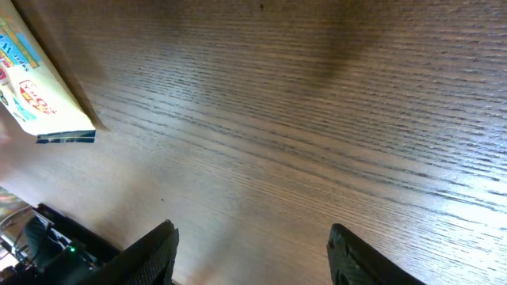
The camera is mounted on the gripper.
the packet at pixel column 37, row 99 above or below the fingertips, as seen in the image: above
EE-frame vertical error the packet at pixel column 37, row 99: up by 0.008 m
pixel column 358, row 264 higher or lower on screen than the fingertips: lower
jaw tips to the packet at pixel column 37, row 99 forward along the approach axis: 0.160 m
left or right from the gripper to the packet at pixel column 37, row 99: left
